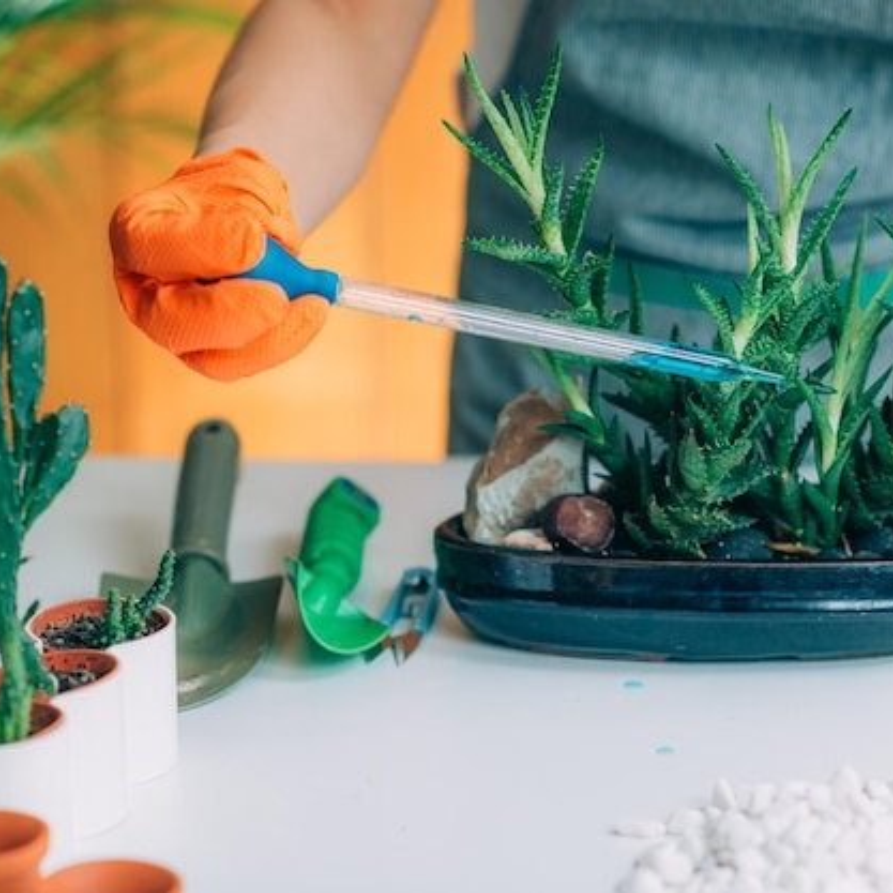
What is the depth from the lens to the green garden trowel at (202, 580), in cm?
98.5
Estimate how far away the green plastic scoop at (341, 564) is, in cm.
101.5
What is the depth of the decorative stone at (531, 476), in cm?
93.8
